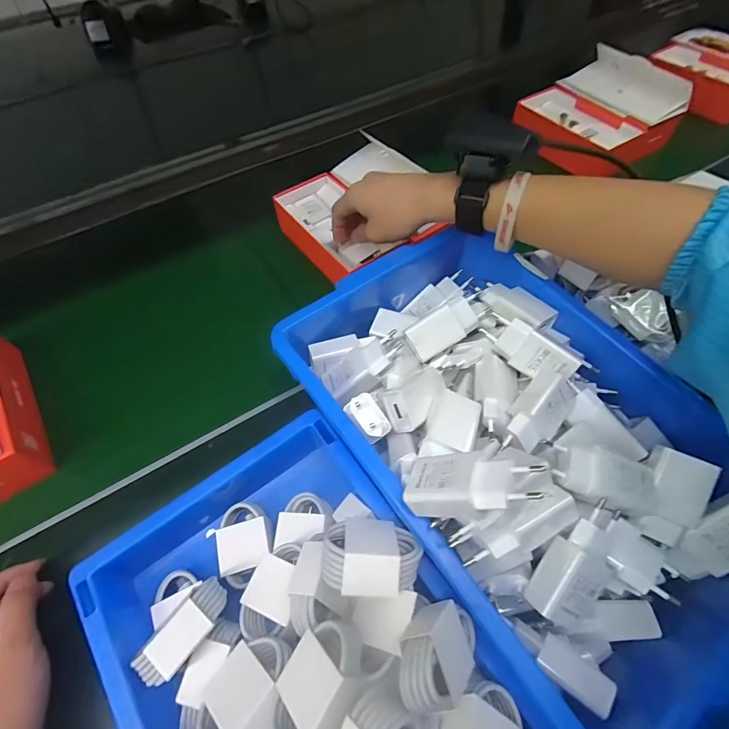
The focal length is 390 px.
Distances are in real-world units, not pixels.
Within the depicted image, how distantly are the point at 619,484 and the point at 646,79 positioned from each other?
0.639 meters

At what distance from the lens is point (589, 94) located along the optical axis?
63.7 cm

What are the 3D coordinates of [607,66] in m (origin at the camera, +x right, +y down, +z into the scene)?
(0.384, -0.471, 0.621)

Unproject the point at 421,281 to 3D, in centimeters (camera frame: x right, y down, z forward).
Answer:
(6.3, -9.1, 42.9)

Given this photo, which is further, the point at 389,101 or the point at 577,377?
the point at 389,101

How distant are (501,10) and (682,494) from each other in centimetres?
157.7

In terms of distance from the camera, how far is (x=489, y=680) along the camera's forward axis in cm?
24.4

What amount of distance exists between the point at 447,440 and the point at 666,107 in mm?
619

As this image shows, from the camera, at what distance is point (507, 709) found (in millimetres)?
234

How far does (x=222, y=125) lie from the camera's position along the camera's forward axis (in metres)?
1.041

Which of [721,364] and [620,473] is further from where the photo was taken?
[620,473]

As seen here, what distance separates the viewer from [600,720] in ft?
0.778

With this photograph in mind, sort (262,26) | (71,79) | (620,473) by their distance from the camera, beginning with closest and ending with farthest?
(620,473) → (71,79) → (262,26)

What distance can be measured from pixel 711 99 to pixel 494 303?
2.198 feet

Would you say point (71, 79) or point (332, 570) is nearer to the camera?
point (332, 570)

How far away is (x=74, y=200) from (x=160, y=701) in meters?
0.666

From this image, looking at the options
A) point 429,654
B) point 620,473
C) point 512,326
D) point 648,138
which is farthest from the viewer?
point 648,138

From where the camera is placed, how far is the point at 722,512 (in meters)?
0.267

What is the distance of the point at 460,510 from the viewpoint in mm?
234

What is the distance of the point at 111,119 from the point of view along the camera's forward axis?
0.988m

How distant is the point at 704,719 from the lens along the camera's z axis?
0.214 metres

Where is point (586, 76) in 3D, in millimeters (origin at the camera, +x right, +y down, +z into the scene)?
(369, -479, 651)

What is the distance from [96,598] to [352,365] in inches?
9.74
